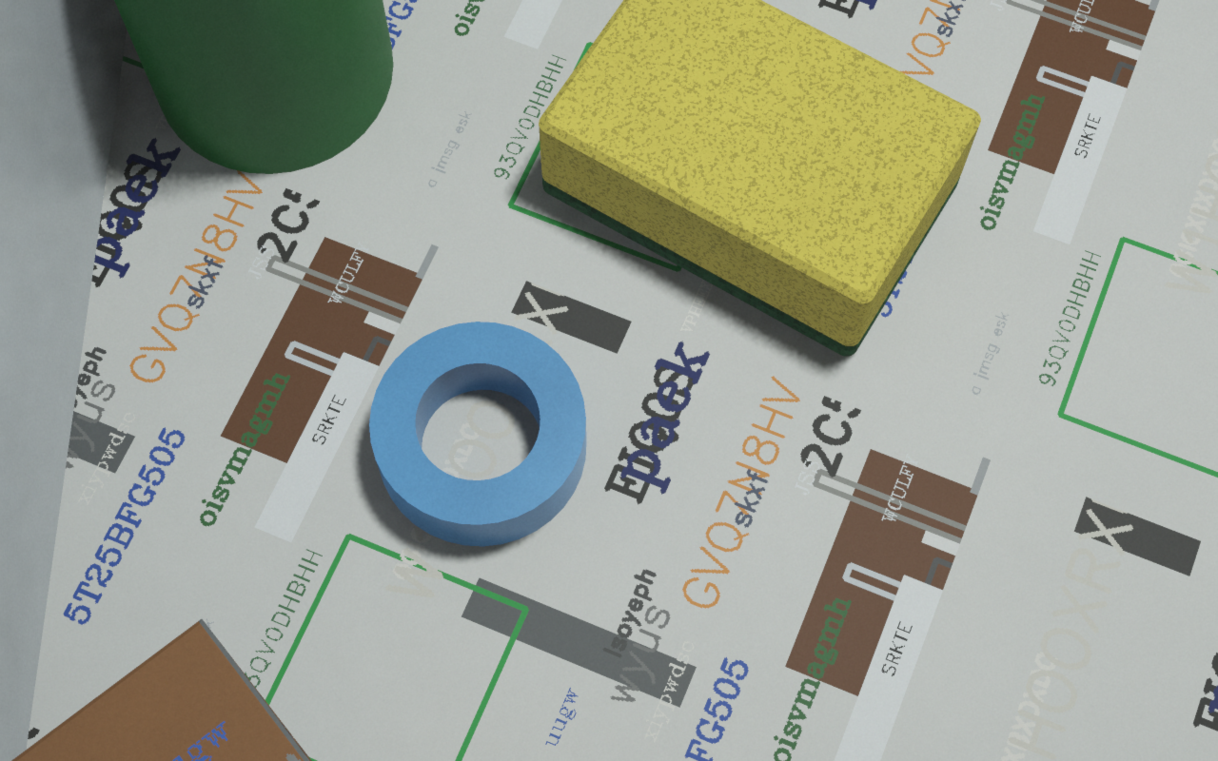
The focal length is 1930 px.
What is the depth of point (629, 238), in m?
0.531
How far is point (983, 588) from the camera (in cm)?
49.7
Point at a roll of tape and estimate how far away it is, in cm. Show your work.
Location: (455, 374)
Edges: (473, 321), (482, 545)
Span in pixels = sqrt((482 - 473)^2 + (545 - 321)^2) = 224 px
Actual span: about 5.8 cm
Depth = focal length * actual span / span in pixels = 1930 * 5.8 / 224 = 50.0 cm
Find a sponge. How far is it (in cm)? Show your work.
Location: (757, 157)
Edges: (585, 55), (923, 241)
Span in pixels = sqrt((923 - 585)^2 + (241 - 55)^2) = 386 px
Actual span: about 10.2 cm
Depth = focal length * actual span / span in pixels = 1930 * 10.2 / 386 = 51.0 cm
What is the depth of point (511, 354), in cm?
50.0
